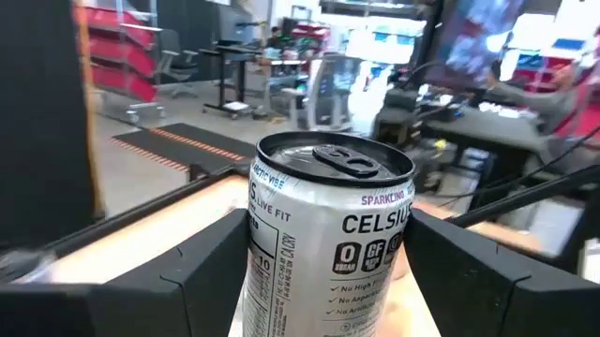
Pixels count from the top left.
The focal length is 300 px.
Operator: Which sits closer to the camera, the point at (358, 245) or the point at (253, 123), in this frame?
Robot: the point at (358, 245)
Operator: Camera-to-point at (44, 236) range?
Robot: 143 cm
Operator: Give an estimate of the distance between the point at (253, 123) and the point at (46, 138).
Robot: 332 cm
